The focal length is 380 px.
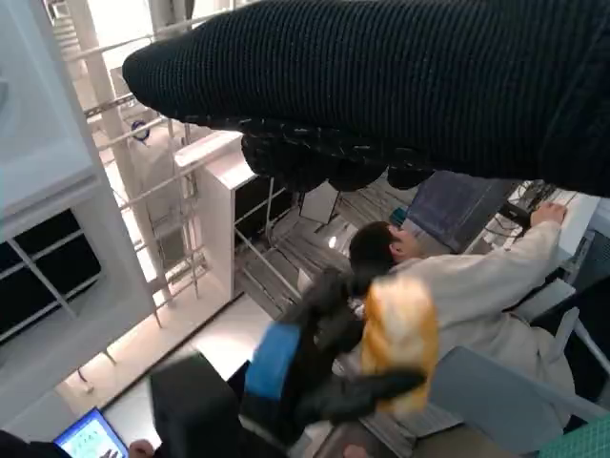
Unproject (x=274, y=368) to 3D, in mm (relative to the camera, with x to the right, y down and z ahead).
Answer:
(-21, 101, 274)

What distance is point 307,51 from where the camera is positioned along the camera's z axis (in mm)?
75

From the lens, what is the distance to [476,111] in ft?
0.23

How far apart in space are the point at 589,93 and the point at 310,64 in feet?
0.16

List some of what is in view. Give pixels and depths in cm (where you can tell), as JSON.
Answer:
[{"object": "roll", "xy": [400, 334], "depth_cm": 26.7}, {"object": "glove", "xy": [380, 86], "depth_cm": 7.3}, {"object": "seated person", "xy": [466, 278]}]

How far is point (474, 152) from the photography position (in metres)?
0.07

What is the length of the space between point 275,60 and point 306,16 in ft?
0.03

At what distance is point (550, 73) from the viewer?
0.211ft

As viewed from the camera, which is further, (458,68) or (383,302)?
(383,302)

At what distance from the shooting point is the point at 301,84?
0.08 m

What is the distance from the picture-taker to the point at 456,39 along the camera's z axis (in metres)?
0.07

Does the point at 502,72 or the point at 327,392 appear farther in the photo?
the point at 327,392

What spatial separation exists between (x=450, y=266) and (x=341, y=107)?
3.081 ft

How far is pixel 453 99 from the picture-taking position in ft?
0.23

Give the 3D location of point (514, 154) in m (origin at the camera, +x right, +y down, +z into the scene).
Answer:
(0.040, -0.014, 0.073)

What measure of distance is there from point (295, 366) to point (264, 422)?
1.71 inches

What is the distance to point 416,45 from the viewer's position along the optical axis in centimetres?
7.1

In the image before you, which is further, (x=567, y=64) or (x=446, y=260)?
(x=446, y=260)
